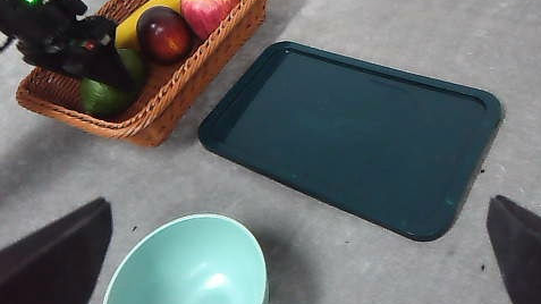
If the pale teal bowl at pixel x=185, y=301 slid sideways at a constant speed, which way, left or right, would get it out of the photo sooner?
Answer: left
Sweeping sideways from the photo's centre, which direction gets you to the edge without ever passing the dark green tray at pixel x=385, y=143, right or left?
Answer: left
